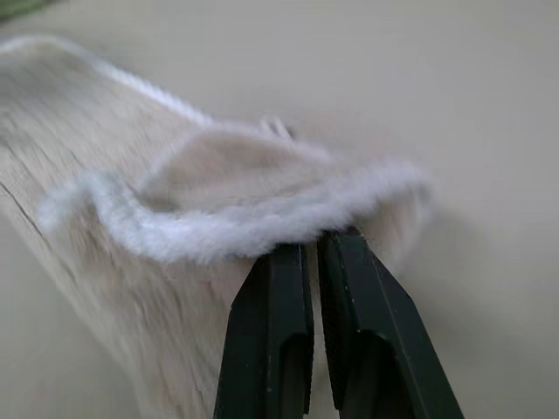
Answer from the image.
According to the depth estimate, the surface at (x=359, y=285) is seven centimetres from the camera.
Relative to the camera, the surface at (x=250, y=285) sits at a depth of seven centimetres.
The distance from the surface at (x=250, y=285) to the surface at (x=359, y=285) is two centimetres.
